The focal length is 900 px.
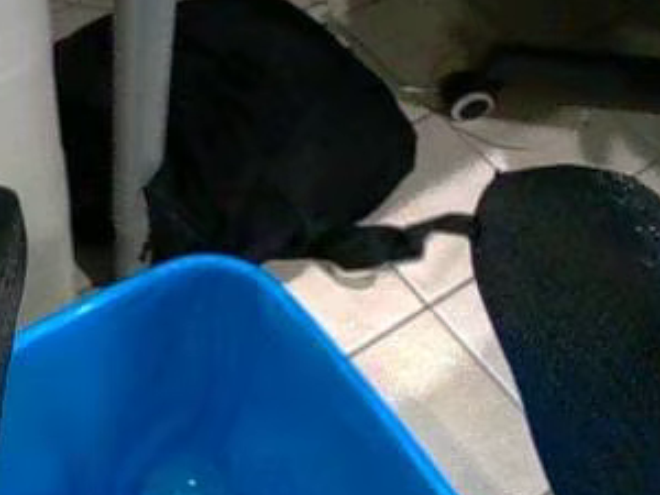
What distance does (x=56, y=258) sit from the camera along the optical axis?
68.9 cm

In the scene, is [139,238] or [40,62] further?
[139,238]

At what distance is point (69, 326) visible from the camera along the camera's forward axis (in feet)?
1.602

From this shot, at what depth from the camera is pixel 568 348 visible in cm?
8.7

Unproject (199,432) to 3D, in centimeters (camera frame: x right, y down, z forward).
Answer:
(-9.2, 12.6, 62.7)

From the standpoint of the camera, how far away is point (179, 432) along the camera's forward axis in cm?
63.1

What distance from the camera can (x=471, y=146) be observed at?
1.046 meters

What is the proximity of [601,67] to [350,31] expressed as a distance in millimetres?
293

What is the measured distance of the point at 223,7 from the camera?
3.022ft

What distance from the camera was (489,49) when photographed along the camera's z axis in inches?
40.96

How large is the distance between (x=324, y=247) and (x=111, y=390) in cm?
38.2

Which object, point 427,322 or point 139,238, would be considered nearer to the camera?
point 139,238

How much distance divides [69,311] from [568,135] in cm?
74.5

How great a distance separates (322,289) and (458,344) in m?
0.140

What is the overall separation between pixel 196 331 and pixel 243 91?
37.6 cm

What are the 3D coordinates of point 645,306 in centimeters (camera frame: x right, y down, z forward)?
(2.4, 0.4, 7.5)

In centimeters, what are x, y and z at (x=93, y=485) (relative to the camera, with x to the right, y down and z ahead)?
(-16.8, 16.8, 63.9)

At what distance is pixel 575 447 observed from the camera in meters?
0.087

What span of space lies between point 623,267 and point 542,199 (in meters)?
0.015

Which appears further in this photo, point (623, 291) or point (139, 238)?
point (139, 238)

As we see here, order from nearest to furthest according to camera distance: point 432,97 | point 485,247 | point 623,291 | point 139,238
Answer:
point 623,291, point 485,247, point 139,238, point 432,97

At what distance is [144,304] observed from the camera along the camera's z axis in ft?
1.685

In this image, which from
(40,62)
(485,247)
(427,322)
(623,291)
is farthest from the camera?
(427,322)
